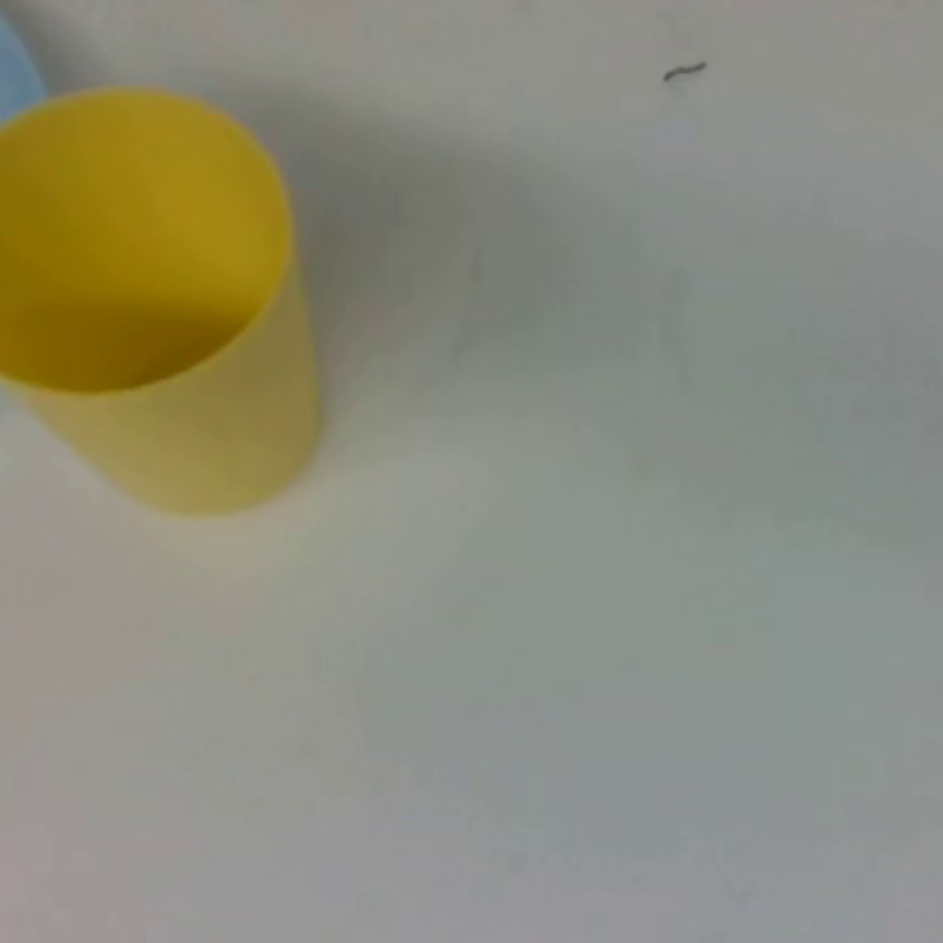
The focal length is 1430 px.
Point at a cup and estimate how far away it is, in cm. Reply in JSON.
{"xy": [122, 285], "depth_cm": 37.0}
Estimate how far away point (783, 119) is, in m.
0.433
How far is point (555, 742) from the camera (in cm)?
37.5
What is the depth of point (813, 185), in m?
0.426
